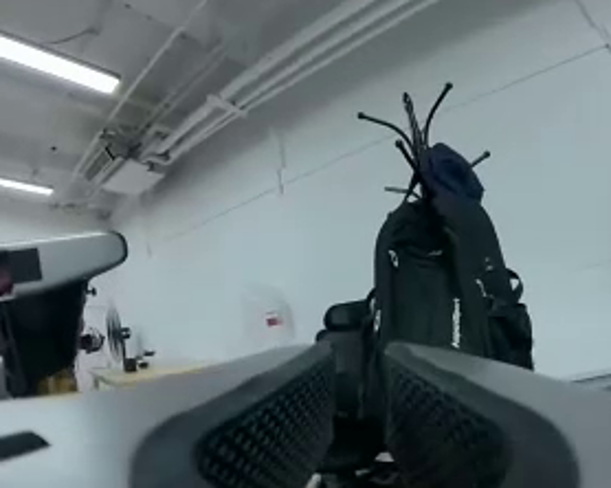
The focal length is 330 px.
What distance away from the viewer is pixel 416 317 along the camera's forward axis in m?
0.635

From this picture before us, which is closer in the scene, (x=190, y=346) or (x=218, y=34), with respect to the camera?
(x=218, y=34)

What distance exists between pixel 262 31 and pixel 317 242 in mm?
2034

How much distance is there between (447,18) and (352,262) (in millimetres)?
1737

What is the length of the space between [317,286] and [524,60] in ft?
6.366

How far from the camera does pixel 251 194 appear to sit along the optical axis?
2.856 metres

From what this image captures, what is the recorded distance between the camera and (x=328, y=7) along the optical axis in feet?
7.359

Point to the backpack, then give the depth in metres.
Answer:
(442, 275), 0.675 metres

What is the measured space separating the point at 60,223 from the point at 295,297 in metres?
4.506

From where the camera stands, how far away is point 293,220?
2.503 m

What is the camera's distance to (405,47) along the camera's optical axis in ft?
6.310

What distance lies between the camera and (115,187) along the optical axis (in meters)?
3.887

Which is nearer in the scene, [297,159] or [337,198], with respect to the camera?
[337,198]

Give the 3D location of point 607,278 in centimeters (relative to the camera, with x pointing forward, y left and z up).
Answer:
(116.6, -136.8, -21.4)

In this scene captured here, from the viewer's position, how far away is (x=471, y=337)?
1.815 feet

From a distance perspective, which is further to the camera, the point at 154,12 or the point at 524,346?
the point at 154,12

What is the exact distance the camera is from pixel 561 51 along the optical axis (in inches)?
49.35

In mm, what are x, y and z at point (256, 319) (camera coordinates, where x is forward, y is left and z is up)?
(2421, 357, -543)
